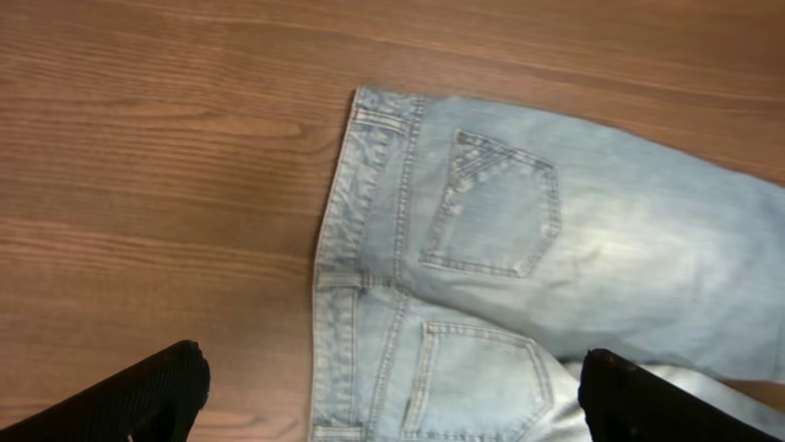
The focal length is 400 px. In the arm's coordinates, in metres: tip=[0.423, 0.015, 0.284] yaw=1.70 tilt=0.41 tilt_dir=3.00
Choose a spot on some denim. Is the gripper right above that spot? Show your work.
Denim: pixel (535, 240)
Going straight down, the gripper lands at: (357, 238)
Gap right in the image ~ 0.178 m
Gap up in the image ~ -0.001 m
Image right, in the arm's axes = (cos(yaw), sin(yaw)) = (cos(1.70), sin(1.70)) = (-0.129, 0.992)
Image up, in the arm's axes = (-sin(yaw), cos(yaw)) = (-0.992, -0.129)
Move = gap right * image right + gap up * image up = 0.178 * (-0.129, 0.992) + (-0.001) * (-0.992, -0.129) = (-0.022, 0.177) m
Target = tip + move = (0.423, 0.015) + (-0.022, 0.177) = (0.401, 0.192) m
Distance to move = sqrt((-0.022)**2 + 0.177**2) = 0.178 m
Lined up (within 0.02 m)? 0.178 >= 0.02, so no
